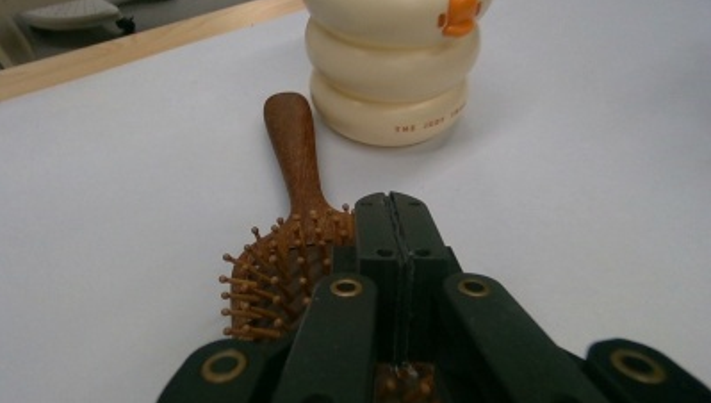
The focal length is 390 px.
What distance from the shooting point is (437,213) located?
211 millimetres

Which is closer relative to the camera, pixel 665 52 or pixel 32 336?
pixel 32 336

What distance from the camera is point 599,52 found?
321 millimetres

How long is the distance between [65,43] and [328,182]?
1.858 metres

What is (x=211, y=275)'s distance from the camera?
186 mm

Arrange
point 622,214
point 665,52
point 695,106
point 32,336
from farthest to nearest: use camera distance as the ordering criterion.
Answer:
point 665,52 > point 695,106 > point 622,214 > point 32,336

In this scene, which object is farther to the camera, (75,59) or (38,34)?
(38,34)

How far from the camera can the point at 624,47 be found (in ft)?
1.070

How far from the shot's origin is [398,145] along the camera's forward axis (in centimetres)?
23.7

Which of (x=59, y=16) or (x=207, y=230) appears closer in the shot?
(x=207, y=230)

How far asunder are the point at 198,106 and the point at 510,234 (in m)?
0.222

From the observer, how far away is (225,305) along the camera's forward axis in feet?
0.577

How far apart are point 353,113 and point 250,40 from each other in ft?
0.548

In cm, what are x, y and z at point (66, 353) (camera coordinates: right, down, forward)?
(-12.3, 6.5, 16.1)

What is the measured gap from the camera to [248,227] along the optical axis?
0.672 ft

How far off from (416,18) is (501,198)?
10.7 centimetres

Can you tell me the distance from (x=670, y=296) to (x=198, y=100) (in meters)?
0.301

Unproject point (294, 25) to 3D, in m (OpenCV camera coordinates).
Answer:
(-0.055, -0.160, 0.351)

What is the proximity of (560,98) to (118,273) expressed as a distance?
0.300 m

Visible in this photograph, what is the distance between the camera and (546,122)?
0.862 ft

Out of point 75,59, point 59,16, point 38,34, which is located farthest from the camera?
point 38,34

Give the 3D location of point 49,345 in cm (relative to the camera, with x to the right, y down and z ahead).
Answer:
(-13.3, 6.2, 16.3)

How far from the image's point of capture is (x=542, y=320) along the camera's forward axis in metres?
0.173
